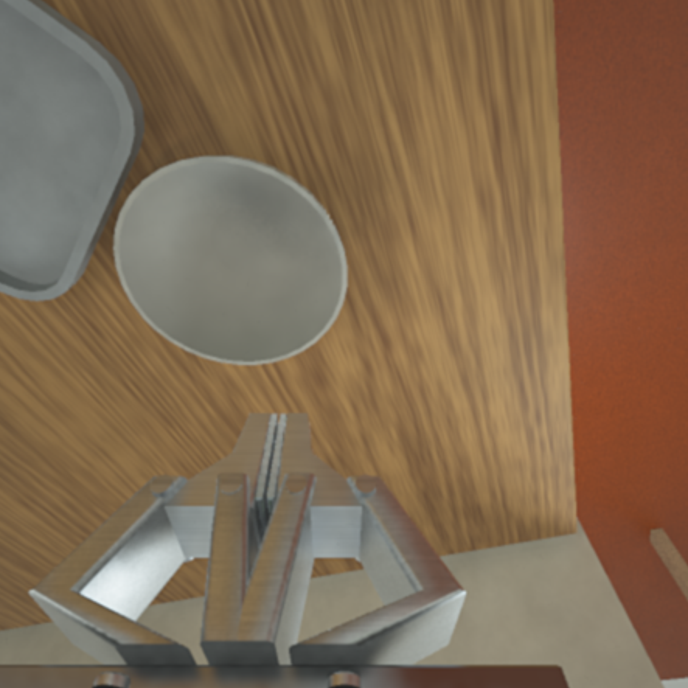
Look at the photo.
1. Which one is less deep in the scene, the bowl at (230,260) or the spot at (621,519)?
The bowl at (230,260).
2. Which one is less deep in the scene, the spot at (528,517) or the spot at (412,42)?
The spot at (412,42).
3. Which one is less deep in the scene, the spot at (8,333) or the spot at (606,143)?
The spot at (8,333).
